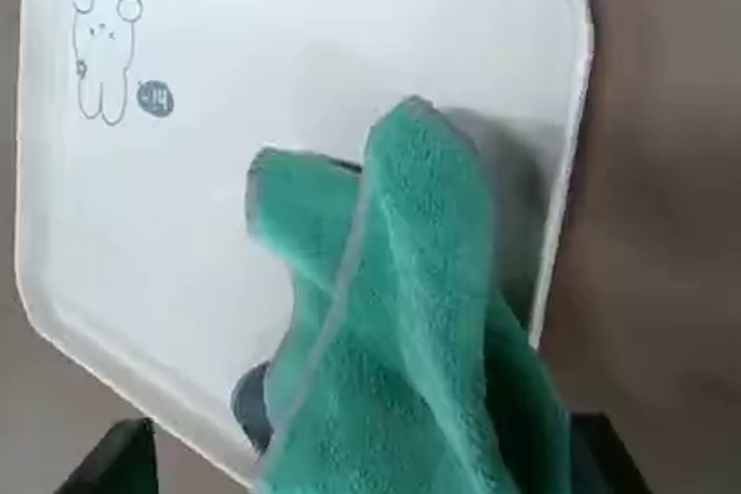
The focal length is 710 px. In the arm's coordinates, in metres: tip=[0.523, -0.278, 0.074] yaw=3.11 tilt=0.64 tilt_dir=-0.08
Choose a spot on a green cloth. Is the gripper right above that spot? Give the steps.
Green cloth: pixel (419, 420)
Going straight down, the gripper lands at: (421, 391)
Error right in the image ≈ -0.009 m
Error up in the image ≈ -0.013 m
Image right, in the arm's axes = (cos(yaw), sin(yaw)) = (cos(3.11), sin(3.11)) = (-1.000, 0.032)
Image up, in the arm's axes = (-sin(yaw), cos(yaw)) = (-0.032, -1.000)
Move = error right * image right + error up * image up = -0.009 * (-1.000, 0.032) + (-0.013) * (-0.032, -1.000) = (0.009, 0.013) m
Goal = tip + move = (0.523, -0.278) + (0.009, 0.013) = (0.532, -0.265) m
Distance to move = sqrt(0.009^2 + 0.013^2) = 0.016 m
Lined up (within 0.02 m)? 0.016 < 0.02, so yes
